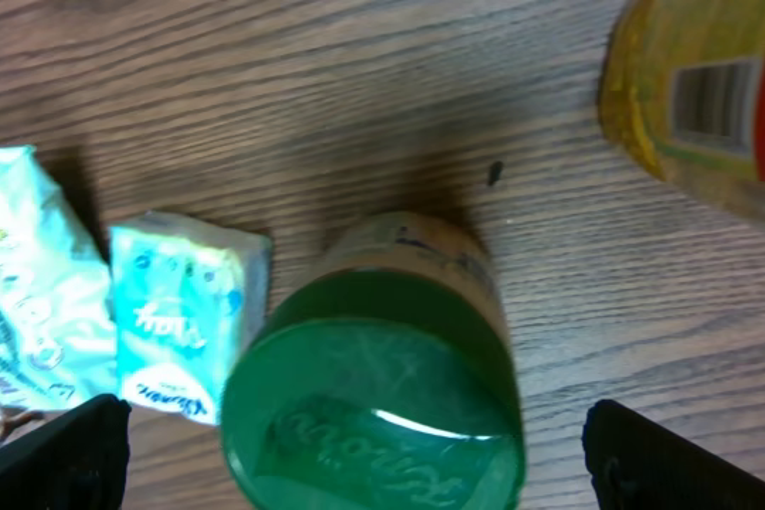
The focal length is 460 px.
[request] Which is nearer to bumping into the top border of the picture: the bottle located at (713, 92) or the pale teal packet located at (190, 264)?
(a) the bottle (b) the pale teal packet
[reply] (a) the bottle
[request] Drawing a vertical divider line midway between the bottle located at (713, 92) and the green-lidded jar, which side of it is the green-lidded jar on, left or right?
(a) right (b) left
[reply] (b) left
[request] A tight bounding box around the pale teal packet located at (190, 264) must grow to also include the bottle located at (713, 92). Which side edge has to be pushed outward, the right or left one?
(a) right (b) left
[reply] (a) right
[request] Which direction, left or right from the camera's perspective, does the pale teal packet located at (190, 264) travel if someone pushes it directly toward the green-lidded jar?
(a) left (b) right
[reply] (b) right
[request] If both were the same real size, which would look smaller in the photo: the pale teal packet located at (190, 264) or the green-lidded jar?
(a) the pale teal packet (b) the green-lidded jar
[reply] (a) the pale teal packet
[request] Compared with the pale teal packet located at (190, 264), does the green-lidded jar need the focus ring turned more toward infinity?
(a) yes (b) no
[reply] (b) no
